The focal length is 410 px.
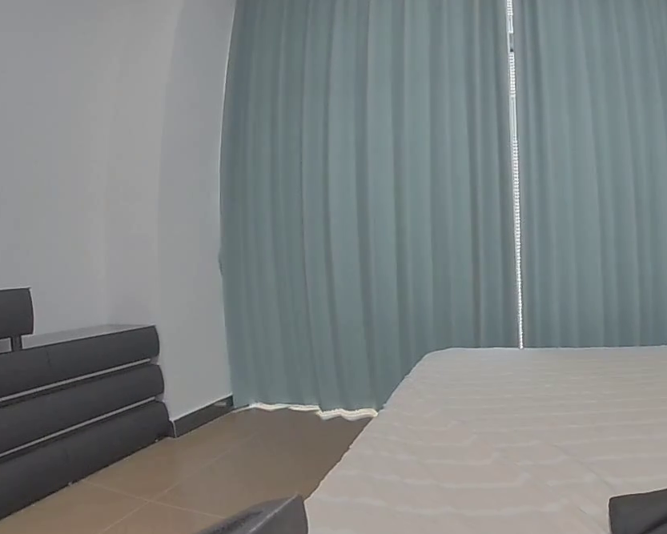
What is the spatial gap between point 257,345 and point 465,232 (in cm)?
130.4

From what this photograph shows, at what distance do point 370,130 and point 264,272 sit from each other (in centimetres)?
94.3

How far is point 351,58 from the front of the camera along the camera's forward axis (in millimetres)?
2200

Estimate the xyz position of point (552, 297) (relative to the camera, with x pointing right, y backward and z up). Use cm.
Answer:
(101.4, -176.0, -13.6)

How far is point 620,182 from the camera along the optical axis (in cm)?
162.2

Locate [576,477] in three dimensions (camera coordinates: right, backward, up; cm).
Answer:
(33.4, -48.6, -31.3)

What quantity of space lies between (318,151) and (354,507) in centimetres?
198.1

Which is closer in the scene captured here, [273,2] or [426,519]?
[426,519]

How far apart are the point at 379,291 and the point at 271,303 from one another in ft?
2.03

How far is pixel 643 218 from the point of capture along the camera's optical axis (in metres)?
1.57

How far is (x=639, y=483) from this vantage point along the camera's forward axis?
428 millimetres

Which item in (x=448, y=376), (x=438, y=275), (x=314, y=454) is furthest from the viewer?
(x=438, y=275)

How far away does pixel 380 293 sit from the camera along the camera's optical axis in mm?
2116

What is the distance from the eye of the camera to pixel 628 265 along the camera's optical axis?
160.5 cm

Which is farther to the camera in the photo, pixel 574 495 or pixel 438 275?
pixel 438 275

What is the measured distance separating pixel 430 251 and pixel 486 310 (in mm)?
399

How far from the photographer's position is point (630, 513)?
0.34 m

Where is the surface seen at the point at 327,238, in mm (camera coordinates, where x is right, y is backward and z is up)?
(-36, -2235, 146)

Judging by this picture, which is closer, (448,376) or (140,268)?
(448,376)

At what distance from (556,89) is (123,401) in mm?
2482

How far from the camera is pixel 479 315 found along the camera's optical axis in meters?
1.91

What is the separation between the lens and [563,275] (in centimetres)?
174.0

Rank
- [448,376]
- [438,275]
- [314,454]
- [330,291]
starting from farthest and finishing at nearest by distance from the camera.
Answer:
[330,291], [438,275], [314,454], [448,376]
